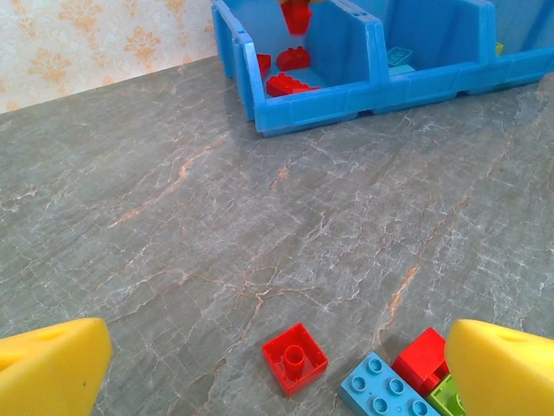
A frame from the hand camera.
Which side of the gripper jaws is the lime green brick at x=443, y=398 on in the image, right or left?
right
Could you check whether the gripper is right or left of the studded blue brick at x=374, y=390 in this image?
left
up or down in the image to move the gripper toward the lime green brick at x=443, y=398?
down
